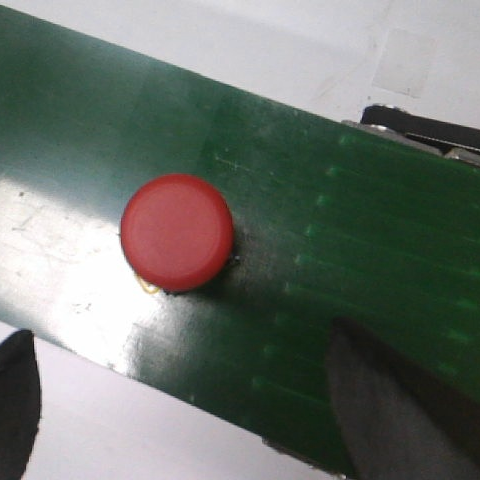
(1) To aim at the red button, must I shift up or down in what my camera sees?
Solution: Up.
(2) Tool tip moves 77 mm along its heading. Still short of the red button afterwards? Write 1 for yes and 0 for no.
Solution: 0
